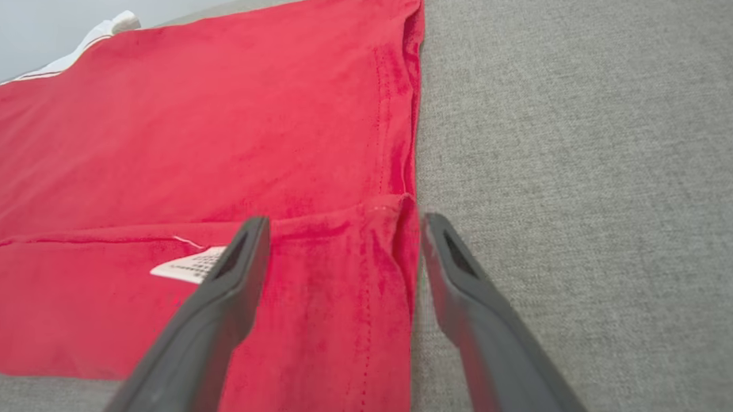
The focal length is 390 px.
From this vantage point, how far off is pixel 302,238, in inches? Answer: 6.0 inches
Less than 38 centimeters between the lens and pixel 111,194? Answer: yes
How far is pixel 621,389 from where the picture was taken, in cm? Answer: 10.6 centimeters
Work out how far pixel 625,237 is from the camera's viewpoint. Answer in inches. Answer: 5.0 inches
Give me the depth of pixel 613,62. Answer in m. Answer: 0.171 meters
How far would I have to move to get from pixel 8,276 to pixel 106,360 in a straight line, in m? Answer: 0.079 meters
